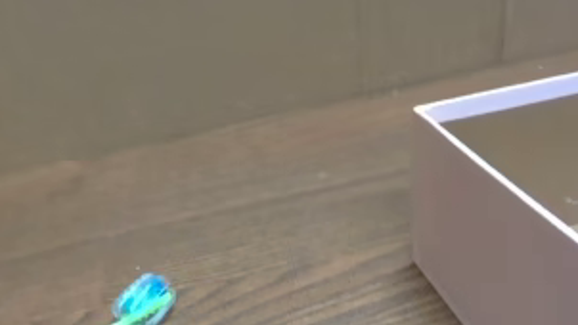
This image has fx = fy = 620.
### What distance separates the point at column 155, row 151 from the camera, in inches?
The estimated depth of the point at column 155, row 151 from the camera is 23.2 in.

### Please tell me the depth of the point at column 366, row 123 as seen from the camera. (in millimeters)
From where the picture was taken, the point at column 366, row 123 is about 594 mm away.

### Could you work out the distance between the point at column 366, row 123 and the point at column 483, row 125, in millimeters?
The Euclidean distance from the point at column 366, row 123 to the point at column 483, row 125 measures 235 mm.

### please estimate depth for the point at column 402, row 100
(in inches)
The depth of the point at column 402, row 100 is 24.9 in.

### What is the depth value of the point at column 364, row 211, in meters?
The point at column 364, row 211 appears at a camera distance of 0.462 m.

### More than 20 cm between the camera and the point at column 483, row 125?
Yes

